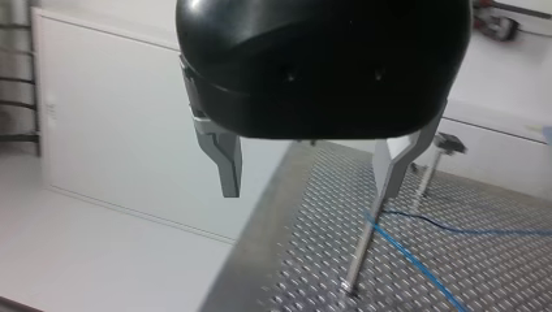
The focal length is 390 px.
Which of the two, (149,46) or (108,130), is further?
(108,130)

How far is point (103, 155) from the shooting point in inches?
59.15

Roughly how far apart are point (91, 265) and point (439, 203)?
3.646ft

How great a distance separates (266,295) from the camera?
37.8 cm

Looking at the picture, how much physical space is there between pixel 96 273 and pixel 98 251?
0.110 m

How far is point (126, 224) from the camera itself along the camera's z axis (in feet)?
5.008

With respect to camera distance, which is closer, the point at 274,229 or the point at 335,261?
the point at 335,261

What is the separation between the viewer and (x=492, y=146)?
1.215 m

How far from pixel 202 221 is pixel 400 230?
108.7 centimetres

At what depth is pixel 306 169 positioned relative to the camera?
68.2 cm

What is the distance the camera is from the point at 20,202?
151.3 cm

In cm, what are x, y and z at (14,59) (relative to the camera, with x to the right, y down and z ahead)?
(-111.9, -46.1, 166.6)

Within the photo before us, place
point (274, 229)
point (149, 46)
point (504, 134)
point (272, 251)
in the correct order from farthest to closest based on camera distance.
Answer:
1. point (149, 46)
2. point (504, 134)
3. point (274, 229)
4. point (272, 251)

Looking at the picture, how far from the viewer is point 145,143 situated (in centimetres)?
145.0

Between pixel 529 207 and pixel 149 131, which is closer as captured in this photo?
pixel 529 207

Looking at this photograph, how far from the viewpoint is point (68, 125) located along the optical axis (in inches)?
58.57

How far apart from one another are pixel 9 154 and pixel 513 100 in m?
2.096

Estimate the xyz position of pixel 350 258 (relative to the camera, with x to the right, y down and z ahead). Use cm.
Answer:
(8.3, 10.6, 46.7)

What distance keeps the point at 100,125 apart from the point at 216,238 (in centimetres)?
60.2

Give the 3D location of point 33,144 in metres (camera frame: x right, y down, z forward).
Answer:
(-1.128, -0.107, 1.810)

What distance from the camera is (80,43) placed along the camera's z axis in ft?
4.450

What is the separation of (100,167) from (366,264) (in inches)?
52.38

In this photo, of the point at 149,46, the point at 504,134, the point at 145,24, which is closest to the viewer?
the point at 504,134
